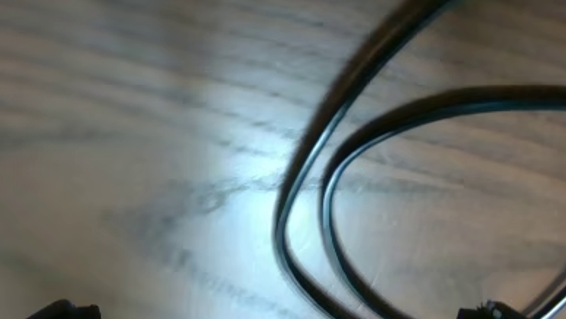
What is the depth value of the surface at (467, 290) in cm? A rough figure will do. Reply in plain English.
It's 17 centimetres away.
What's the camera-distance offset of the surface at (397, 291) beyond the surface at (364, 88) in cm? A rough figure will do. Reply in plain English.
Depth difference is 4 centimetres.
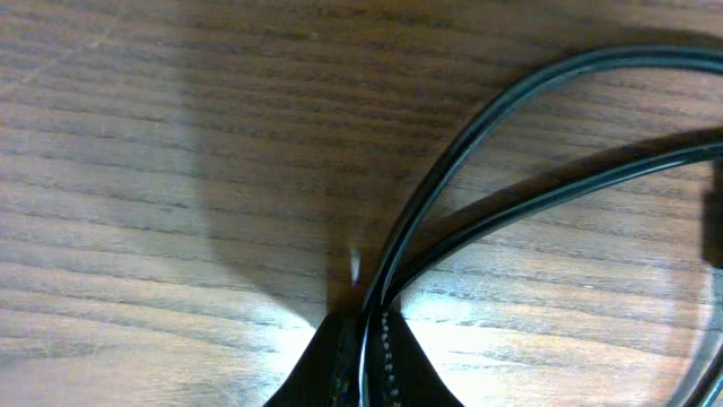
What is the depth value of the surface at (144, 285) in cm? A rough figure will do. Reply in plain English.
It's 9 centimetres away.
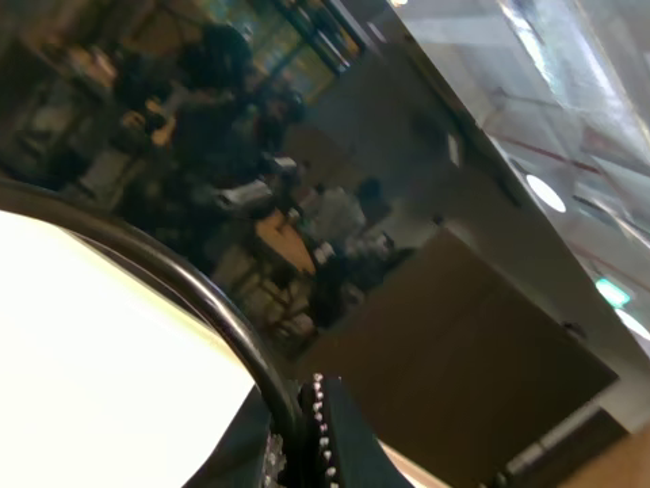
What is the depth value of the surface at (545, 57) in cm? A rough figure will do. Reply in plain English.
It's 266 centimetres away.
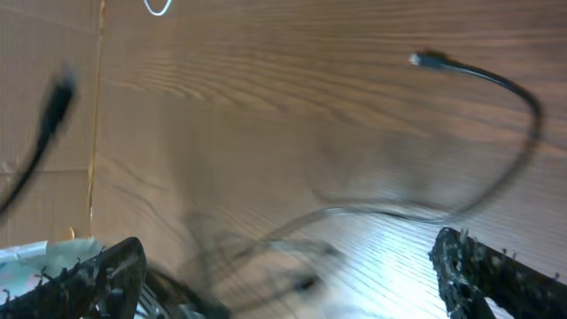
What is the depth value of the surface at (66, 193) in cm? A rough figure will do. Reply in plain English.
It's 80 centimetres away.
